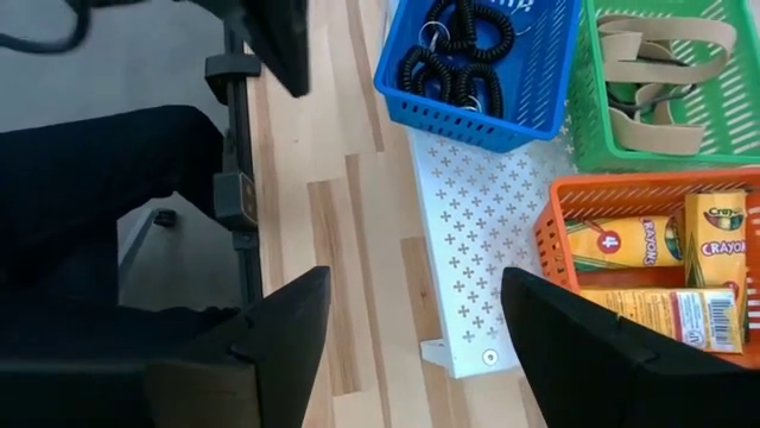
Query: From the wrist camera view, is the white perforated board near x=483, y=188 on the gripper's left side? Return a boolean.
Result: False
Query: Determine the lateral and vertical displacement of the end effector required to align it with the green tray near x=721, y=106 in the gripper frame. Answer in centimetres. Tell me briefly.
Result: The gripper should go 21.9 cm right and 3.4 cm up.
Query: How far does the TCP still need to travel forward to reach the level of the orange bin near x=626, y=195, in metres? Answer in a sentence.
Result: In the pointing direction, the distance still to close between the jaws and the orange bin near x=626, y=195 is 0.125 m.
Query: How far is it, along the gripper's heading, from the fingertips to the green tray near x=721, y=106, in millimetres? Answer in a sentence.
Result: Along where the gripper points, the separation between its tips and the green tray near x=721, y=106 is 173 mm.
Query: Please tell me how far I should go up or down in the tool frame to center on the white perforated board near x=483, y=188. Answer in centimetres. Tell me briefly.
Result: It's 2.2 cm down in the gripper's frame.
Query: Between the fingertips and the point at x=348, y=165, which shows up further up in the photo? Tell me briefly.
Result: In the photo, the point at x=348, y=165 appears further up.
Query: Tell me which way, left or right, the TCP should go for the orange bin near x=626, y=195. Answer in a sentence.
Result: To grasp the orange bin near x=626, y=195, the jaws have to slide right.
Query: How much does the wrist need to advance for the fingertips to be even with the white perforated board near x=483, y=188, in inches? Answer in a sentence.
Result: Only counting the approach direction, the white perforated board near x=483, y=188 is forward of the fingertip plane by 6.6 in.
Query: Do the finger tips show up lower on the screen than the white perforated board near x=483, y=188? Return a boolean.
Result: True.
